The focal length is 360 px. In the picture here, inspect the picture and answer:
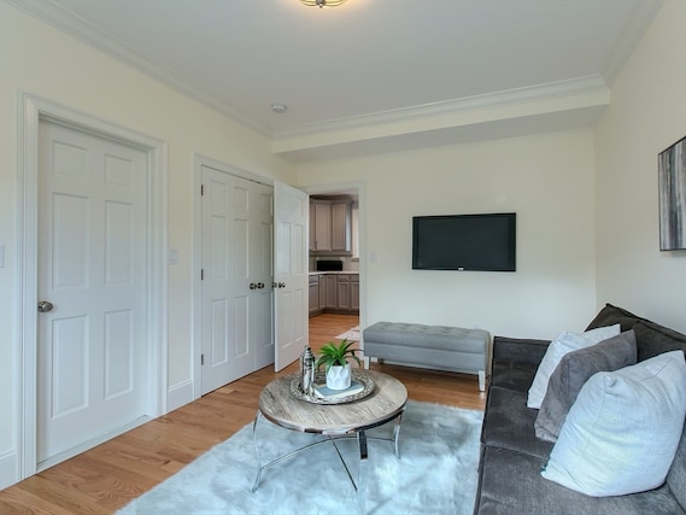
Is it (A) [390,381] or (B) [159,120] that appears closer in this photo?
(A) [390,381]

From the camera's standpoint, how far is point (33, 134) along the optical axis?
2.03 meters

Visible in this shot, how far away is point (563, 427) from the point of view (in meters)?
1.22

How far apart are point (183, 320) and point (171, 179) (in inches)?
44.0

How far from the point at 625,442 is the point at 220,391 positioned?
119 inches

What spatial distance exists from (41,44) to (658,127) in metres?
3.47

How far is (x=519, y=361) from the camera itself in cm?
243

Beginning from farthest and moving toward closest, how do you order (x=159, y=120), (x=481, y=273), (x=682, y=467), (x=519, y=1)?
(x=481, y=273) → (x=159, y=120) → (x=519, y=1) → (x=682, y=467)

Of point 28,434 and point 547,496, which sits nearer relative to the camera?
point 547,496

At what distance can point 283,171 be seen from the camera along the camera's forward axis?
171 inches

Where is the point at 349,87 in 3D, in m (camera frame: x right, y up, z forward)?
(0.05, 1.38, 2.95)

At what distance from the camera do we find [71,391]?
91.7 inches

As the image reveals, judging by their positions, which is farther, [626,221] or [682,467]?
[626,221]

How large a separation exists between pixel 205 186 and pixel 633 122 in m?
3.24

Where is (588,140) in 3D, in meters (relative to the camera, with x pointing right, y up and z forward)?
(2.29, 1.09, 3.31)

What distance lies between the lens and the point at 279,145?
160 inches

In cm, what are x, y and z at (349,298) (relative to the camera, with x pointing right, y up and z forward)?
(13, -85, 759)

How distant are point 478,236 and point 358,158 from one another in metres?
1.64

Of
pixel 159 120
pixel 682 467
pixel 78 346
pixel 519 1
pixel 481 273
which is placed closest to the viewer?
pixel 682 467

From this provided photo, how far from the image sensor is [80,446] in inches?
91.9

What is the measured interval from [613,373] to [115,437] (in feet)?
9.34

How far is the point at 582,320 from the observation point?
133 inches

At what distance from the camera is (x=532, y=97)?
2974mm
